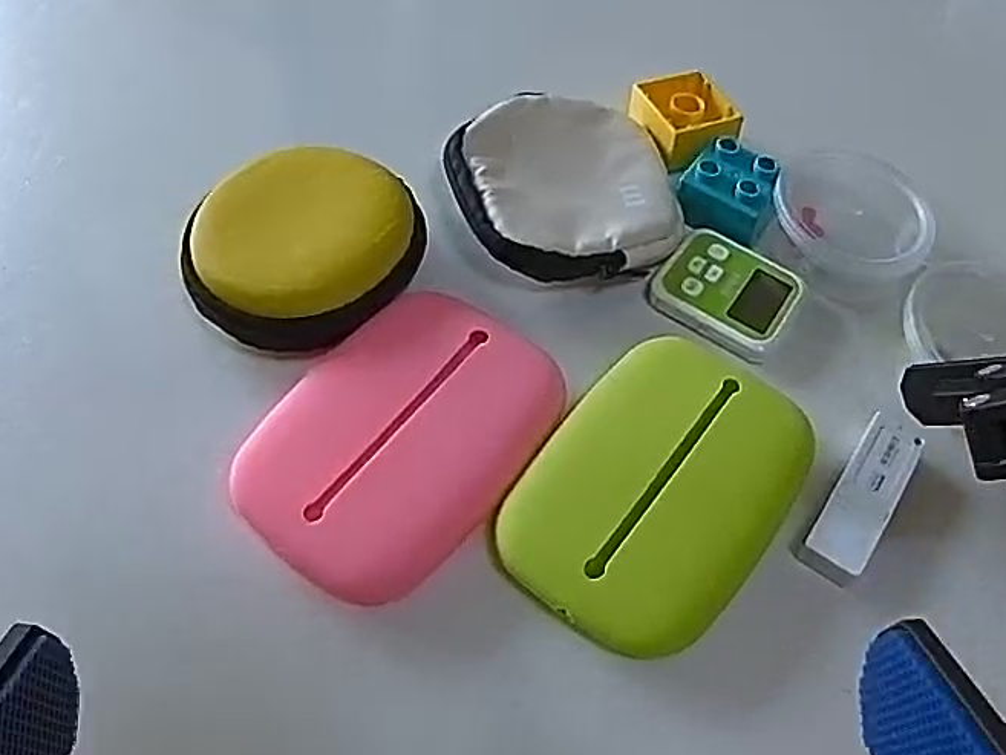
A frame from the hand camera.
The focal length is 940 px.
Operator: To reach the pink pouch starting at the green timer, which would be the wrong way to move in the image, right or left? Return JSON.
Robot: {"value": "right"}
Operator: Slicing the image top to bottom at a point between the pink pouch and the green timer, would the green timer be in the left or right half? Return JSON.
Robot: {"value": "right"}
